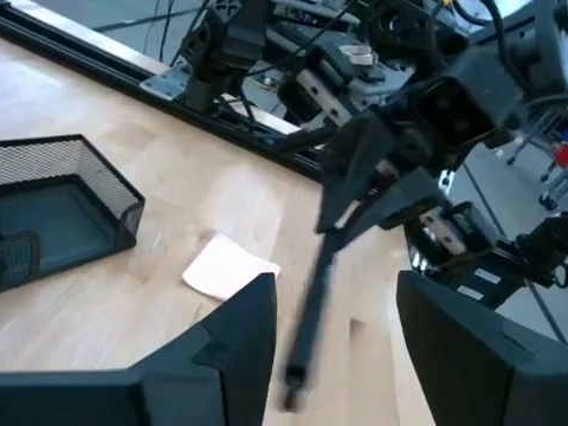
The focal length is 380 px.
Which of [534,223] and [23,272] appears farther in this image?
[534,223]

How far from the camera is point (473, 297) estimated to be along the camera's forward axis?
0.631 meters

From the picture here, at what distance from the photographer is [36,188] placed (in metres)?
0.352

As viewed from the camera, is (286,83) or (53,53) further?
(53,53)

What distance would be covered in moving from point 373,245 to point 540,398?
464mm

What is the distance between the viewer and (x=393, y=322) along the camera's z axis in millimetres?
399

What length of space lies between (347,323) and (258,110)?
462mm

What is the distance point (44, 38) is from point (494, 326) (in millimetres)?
669

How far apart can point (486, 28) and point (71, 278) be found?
363mm

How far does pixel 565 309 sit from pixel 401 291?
9.752 feet

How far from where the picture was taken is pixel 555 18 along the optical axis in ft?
0.812

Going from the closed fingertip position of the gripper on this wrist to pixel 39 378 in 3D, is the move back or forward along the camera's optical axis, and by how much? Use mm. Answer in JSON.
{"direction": "back", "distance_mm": 73}

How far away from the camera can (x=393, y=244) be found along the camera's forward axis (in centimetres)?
52.8

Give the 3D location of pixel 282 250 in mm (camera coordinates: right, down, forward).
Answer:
(-2, 41, 422)

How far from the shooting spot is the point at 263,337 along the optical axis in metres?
0.084

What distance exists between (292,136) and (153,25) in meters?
3.484

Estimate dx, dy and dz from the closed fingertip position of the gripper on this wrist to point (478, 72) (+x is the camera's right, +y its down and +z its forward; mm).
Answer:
(98, -101, 108)

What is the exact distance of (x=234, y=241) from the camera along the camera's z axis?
40.2 cm

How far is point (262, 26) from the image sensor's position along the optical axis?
507 mm

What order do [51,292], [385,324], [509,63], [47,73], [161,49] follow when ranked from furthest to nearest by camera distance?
[161,49], [47,73], [385,324], [51,292], [509,63]

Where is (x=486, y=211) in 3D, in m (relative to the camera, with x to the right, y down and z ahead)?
(1.736, -0.015, 3.197)

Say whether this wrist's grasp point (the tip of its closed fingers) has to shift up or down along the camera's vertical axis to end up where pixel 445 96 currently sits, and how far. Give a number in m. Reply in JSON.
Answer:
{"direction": "up", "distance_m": 0.090}

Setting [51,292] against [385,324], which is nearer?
[51,292]

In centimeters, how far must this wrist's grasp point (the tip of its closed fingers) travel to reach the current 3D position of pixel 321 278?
4.1

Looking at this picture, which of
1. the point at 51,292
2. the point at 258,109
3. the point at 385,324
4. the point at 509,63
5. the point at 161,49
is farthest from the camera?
the point at 161,49

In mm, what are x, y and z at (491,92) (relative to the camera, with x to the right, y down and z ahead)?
(120, -70, 217)

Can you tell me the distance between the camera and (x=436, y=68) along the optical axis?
0.952 ft
